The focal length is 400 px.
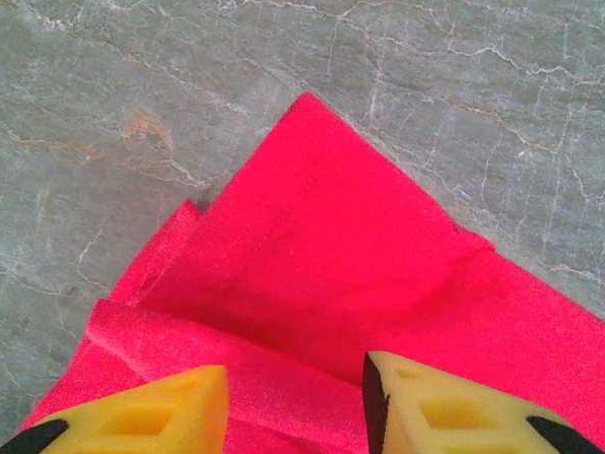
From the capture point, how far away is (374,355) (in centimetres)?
8.7

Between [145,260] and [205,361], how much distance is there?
0.158 feet

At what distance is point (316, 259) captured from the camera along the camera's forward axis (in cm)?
13.8

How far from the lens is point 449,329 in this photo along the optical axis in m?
0.146

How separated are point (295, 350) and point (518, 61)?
13.7cm

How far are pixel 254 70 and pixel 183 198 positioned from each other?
56 millimetres

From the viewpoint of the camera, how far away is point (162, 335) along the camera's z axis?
114 millimetres

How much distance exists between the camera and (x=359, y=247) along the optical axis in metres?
0.138

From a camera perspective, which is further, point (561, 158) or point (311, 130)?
point (561, 158)

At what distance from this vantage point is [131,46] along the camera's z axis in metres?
0.151

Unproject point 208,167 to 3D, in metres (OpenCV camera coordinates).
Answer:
(-0.036, -0.023, 0.154)

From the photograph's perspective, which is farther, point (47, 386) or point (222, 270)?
point (47, 386)

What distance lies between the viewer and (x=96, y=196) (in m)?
0.154

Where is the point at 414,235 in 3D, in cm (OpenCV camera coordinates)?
(3.9, 0.3, 13.9)

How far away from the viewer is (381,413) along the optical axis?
7.6 cm

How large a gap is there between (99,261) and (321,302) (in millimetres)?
89

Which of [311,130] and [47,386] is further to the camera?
[47,386]

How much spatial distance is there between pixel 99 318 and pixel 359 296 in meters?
0.083

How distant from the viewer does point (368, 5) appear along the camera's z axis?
0.151 metres

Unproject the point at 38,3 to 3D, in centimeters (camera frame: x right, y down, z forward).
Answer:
(-10.3, -8.7, 15.0)

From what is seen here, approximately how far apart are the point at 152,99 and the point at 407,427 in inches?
5.59
